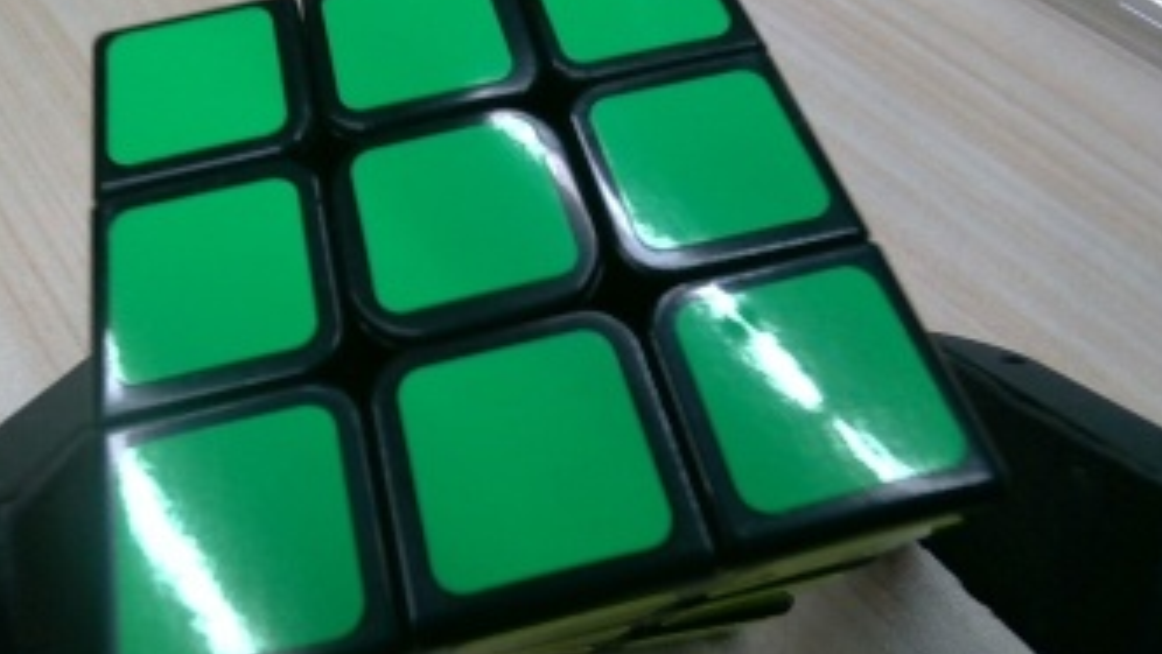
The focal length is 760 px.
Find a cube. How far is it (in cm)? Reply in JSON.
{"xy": [460, 264], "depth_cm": 5.2}
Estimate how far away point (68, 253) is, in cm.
12.5
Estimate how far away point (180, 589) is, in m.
0.043
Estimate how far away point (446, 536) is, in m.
0.043
